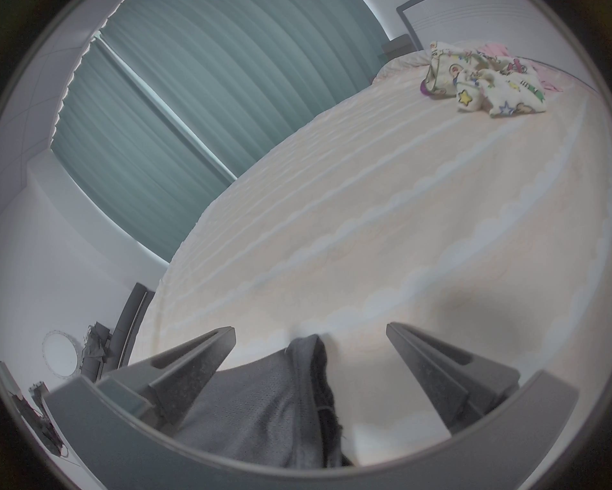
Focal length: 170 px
The estimated depth of point column 380, row 315 from the camera is 92 mm.
The scene depth at point column 388, row 240 is 120 mm.
Point column 306, row 308 sits 126 mm from the camera.
Weighing point column 284, row 210 against point column 422, row 236 for camera distance, the nearer is point column 422, row 236.
The z-distance from the camera to point column 169, row 320 is 298 mm.
A straight line from point column 234, row 236 to point column 422, row 236 would be 323 mm long.
From where the picture was taken, point column 234, row 236 is about 330 mm away.
